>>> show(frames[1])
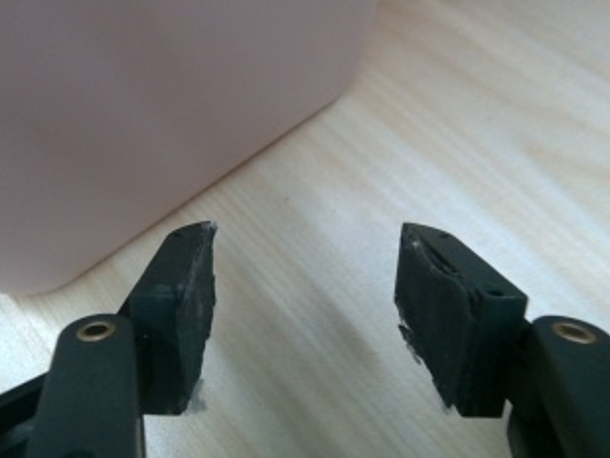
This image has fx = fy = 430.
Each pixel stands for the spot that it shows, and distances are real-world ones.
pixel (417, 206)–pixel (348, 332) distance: 4.9 cm
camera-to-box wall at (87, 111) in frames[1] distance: 8.3 cm
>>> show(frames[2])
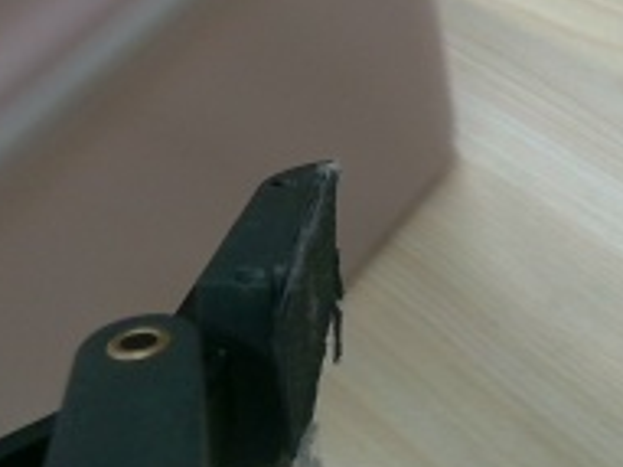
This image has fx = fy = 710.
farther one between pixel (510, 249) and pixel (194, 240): pixel (510, 249)
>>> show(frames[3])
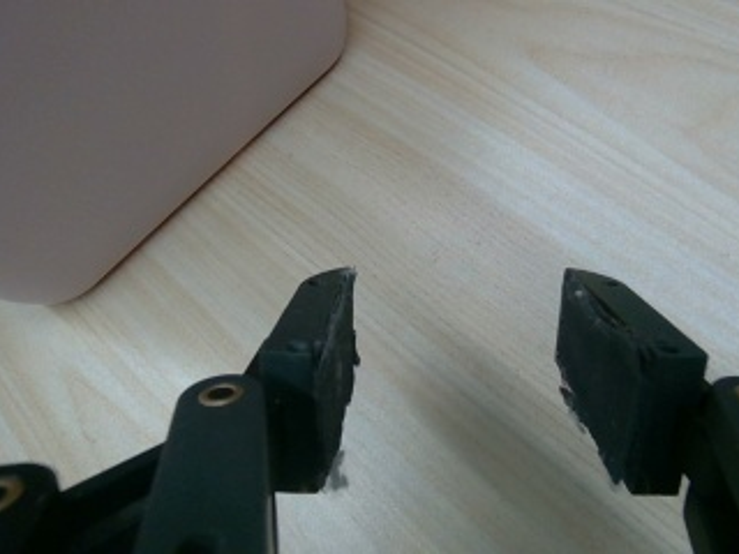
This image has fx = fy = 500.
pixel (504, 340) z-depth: 13.3 cm
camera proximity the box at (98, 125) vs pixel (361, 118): the box at (98, 125)
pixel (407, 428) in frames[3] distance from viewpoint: 13.2 cm
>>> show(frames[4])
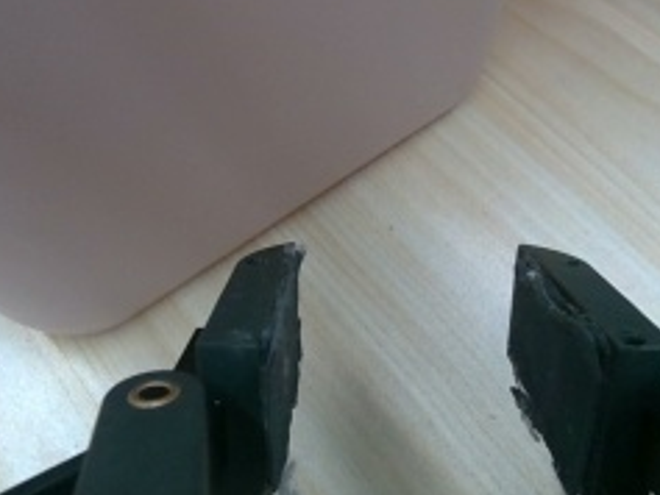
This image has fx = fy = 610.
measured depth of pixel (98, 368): 15.0 cm
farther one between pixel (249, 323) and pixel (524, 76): pixel (524, 76)
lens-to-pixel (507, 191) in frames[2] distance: 22.3 cm
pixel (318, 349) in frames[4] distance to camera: 14.9 cm
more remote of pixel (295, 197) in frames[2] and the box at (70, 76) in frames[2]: the box at (70, 76) in frames[2]
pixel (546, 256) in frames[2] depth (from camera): 20.9 cm
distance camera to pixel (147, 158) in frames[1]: 10.7 cm
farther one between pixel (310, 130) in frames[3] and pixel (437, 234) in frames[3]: pixel (310, 130) in frames[3]
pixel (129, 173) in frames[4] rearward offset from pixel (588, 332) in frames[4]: 3.6 cm
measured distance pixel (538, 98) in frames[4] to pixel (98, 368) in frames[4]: 14.7 cm
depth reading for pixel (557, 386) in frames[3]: 12.6 cm
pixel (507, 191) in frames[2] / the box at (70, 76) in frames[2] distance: 14.4 cm
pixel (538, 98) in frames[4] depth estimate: 18.5 cm
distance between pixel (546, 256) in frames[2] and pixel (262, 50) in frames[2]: 11.2 cm
